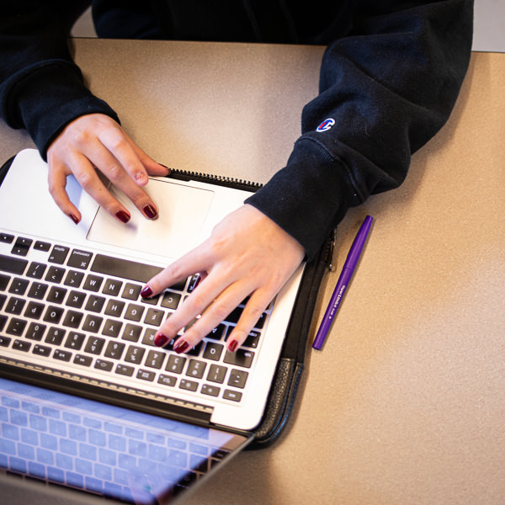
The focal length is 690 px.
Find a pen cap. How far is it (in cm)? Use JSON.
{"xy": [358, 243], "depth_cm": 65.3}
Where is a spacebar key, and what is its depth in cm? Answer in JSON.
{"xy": [124, 268], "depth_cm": 63.7}
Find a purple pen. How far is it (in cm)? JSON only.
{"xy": [342, 283], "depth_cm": 63.9}
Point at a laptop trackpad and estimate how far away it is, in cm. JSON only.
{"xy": [162, 228], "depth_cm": 65.8}
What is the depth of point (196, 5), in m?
0.768
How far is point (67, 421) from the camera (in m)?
0.544
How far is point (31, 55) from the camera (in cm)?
71.8
